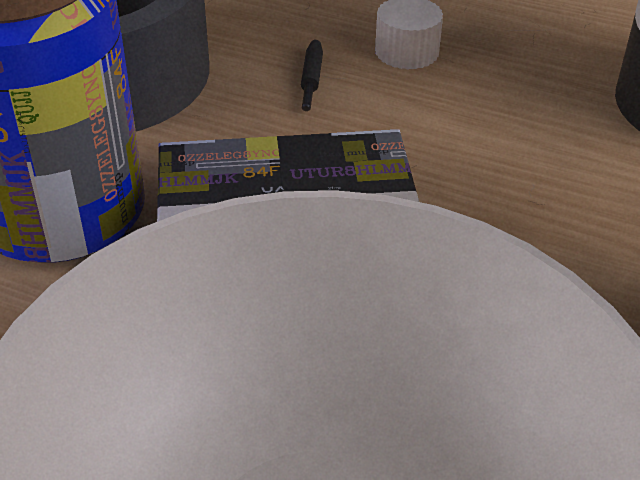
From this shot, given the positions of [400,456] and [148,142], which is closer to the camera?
[400,456]

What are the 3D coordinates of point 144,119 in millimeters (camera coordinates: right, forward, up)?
(-75, 420, 51)

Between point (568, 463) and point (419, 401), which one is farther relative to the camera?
point (419, 401)

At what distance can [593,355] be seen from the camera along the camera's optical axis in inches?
10.62

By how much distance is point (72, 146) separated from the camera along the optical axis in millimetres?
326

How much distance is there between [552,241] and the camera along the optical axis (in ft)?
1.228

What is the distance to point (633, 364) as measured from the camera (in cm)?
25.5

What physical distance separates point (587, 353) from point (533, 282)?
0.025 m

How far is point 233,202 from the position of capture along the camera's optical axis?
0.293 m

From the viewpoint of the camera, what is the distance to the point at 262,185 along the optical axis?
1.155 ft

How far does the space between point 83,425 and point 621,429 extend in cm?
14.7

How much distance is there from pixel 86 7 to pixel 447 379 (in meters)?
0.160

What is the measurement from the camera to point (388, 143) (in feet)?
1.216

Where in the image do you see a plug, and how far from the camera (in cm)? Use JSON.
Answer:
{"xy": [311, 72], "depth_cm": 44.1}

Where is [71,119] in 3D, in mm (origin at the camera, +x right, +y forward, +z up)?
(-80, 319, 39)

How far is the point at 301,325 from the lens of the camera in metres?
0.310

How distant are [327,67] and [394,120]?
0.050 metres

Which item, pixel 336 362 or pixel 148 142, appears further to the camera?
pixel 148 142
